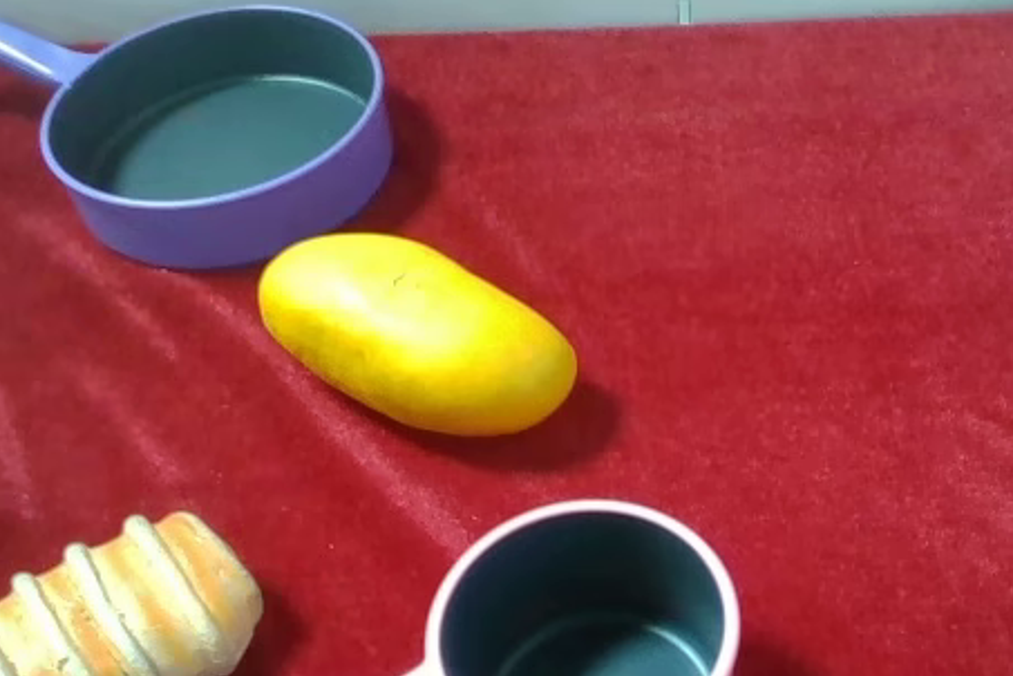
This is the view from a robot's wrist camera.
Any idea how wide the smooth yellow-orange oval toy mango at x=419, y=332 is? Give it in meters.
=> approximately 0.060 meters
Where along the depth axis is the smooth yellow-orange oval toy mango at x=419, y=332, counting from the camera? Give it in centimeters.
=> approximately 46.2 centimeters
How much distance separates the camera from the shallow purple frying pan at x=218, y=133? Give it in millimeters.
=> approximately 620 millimeters
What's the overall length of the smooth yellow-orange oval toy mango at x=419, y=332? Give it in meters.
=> approximately 0.113 meters
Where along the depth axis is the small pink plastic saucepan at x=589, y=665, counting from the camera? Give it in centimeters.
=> approximately 43.1 centimeters
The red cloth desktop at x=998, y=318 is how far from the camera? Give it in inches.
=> approximately 20.6 inches
